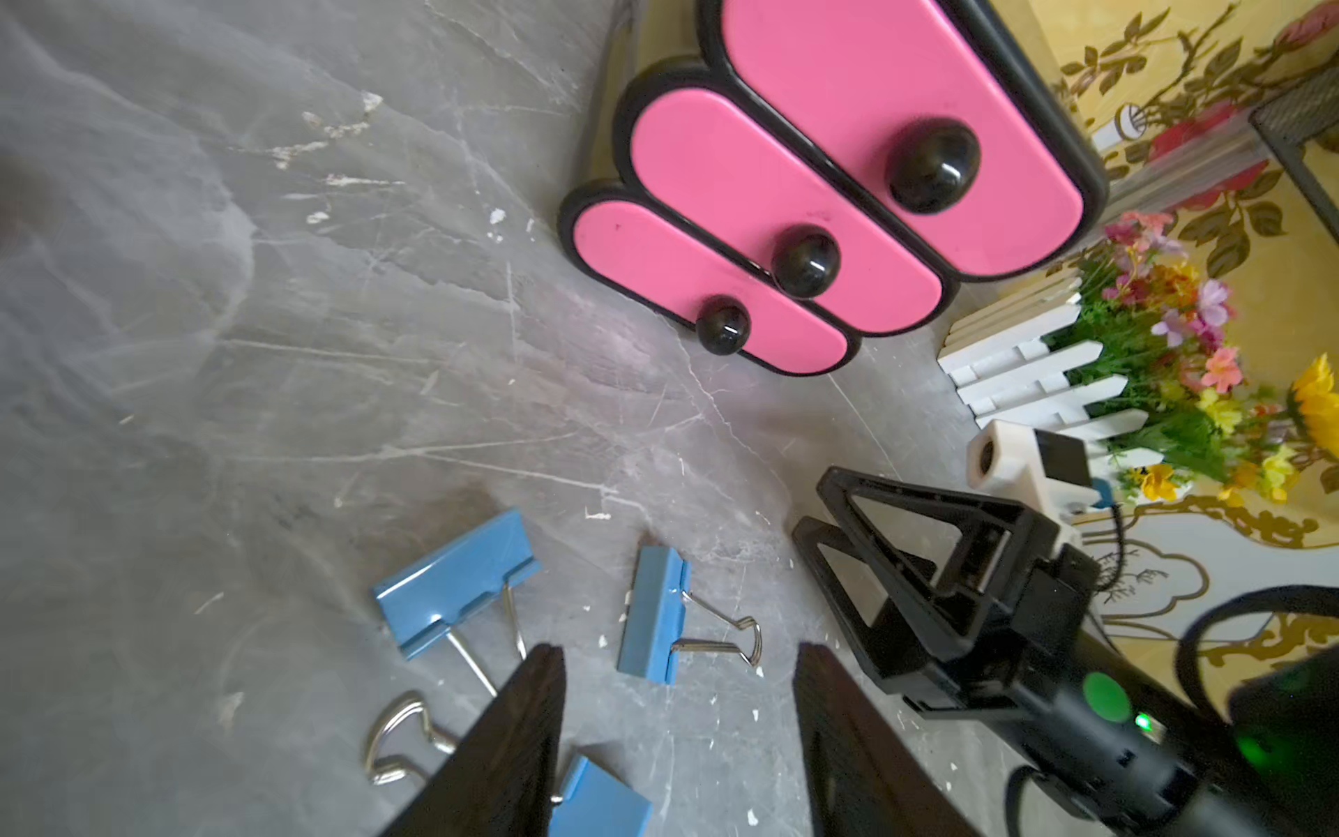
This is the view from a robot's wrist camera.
To wedge a folded napkin into the gap between the knob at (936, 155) and the blue binder clip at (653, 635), which side of the blue binder clip should it go against, from the camera's view: left or right?
right

Suppose the image is mirrored across its horizontal midline. Is the knob then left or right of centre?
right

If you rotated this photo by 180 degrees, would the knob be the higher of the two, compared with the blue binder clip?
no

Turn the image a quarter turn counterclockwise. Which of the blue binder clip or the knob would then be further right?
the blue binder clip

